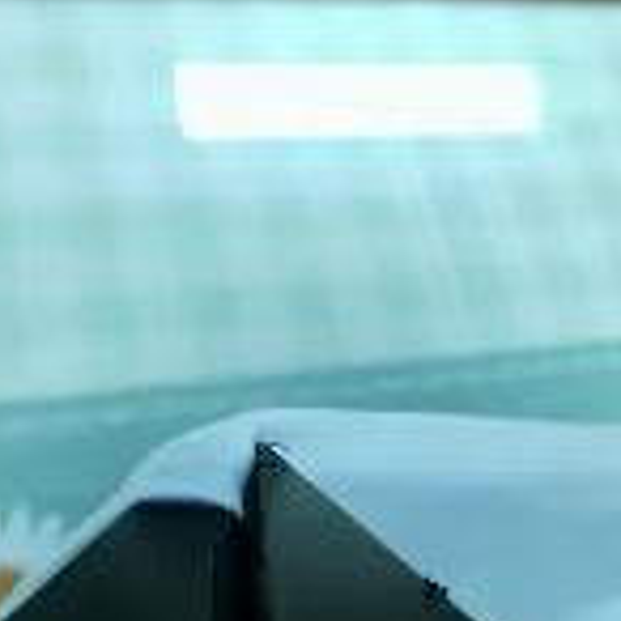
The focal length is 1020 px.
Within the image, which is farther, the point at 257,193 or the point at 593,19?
the point at 593,19

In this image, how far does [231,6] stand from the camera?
34.23 inches

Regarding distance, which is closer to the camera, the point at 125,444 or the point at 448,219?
the point at 125,444

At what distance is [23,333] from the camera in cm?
67.6

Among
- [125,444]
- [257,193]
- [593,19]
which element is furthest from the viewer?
[593,19]

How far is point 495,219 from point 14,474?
1.473 feet

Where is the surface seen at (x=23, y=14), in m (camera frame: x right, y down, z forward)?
(-0.226, -0.234, 0.797)

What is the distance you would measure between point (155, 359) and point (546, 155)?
0.418 metres

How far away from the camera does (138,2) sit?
839 millimetres

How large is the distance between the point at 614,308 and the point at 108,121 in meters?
0.440

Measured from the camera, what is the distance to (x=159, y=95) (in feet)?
2.638

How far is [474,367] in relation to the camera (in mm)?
791

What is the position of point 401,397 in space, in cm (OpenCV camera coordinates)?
(6.7, 6.4, 75.7)

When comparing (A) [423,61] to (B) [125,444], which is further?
(A) [423,61]

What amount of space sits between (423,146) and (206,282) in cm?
24.6

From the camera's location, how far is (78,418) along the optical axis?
0.663m

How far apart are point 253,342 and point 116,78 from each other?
0.242m

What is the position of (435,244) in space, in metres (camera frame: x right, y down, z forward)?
(0.101, -0.053, 0.831)

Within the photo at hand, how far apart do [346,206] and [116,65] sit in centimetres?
21.3

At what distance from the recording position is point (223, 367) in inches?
28.18

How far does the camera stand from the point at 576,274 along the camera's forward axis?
2.843 feet

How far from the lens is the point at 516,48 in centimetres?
96.1

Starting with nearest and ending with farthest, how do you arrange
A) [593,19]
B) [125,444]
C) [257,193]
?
[125,444]
[257,193]
[593,19]
